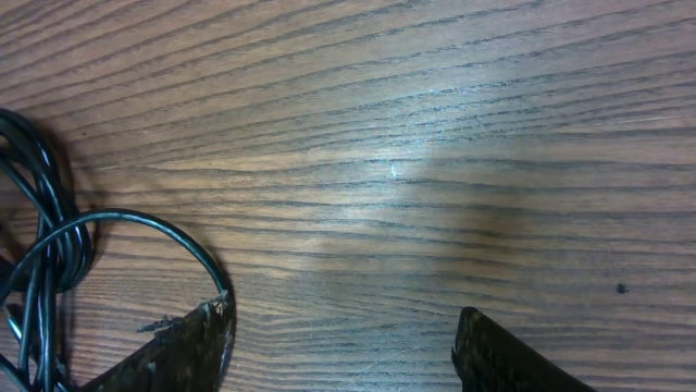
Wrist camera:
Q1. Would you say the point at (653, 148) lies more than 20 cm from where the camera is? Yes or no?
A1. No

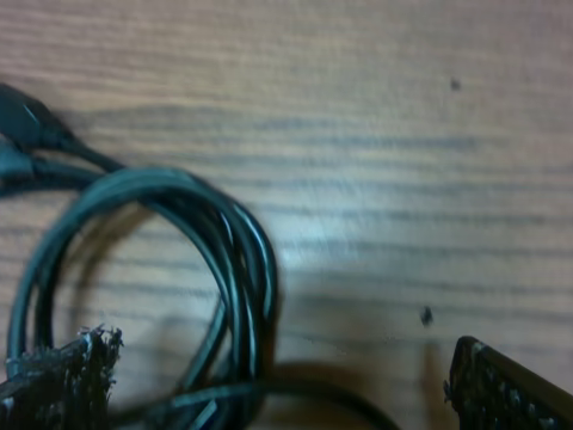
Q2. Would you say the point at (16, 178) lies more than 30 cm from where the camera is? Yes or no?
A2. No

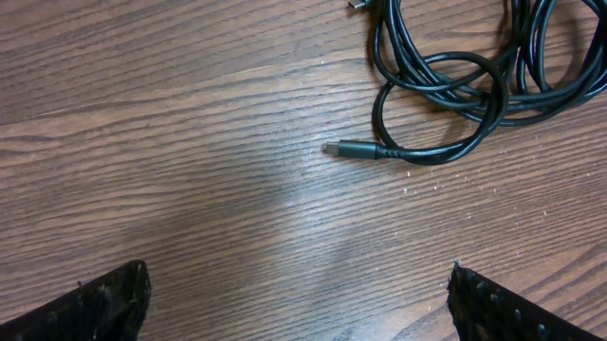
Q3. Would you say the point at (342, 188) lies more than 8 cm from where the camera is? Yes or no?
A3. Yes

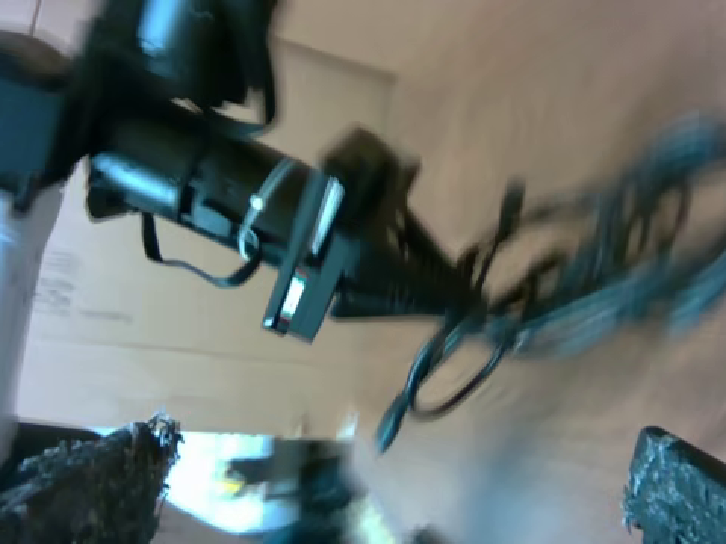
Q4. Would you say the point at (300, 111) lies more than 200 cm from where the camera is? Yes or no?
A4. No

